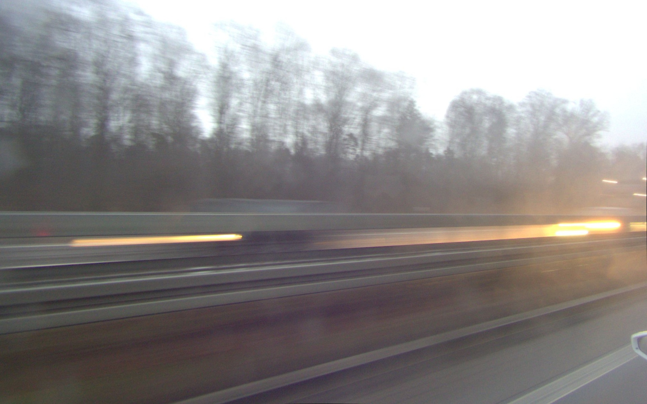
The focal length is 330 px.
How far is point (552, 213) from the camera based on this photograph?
651 cm

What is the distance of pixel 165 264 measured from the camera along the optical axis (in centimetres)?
352

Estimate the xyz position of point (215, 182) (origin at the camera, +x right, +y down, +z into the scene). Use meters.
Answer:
(-12.24, -2.35, 36.70)

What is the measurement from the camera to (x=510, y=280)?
5.87m

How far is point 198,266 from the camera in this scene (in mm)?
3728

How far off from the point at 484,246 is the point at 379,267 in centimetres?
239

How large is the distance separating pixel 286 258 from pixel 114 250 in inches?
72.9

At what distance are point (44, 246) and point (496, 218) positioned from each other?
5.97 metres

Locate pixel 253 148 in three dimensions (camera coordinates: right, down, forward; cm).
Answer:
(-1221, -906, 5611)

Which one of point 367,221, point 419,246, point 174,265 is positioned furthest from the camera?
point 419,246

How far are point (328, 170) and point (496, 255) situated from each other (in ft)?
143

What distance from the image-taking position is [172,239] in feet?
10.1

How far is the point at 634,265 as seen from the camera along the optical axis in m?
7.44

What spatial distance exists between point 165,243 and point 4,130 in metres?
33.4

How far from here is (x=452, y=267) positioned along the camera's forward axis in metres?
4.77

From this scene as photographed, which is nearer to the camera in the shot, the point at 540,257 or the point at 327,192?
the point at 540,257

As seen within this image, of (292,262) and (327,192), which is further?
(327,192)

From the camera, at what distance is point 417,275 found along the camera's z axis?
4.42 m

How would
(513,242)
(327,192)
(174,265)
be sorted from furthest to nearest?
(327,192) → (513,242) → (174,265)

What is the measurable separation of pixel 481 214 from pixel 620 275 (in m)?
3.33

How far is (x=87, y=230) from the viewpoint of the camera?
2.76 metres

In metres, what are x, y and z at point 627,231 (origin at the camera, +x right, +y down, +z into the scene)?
(8.22, 0.72, 9.04)
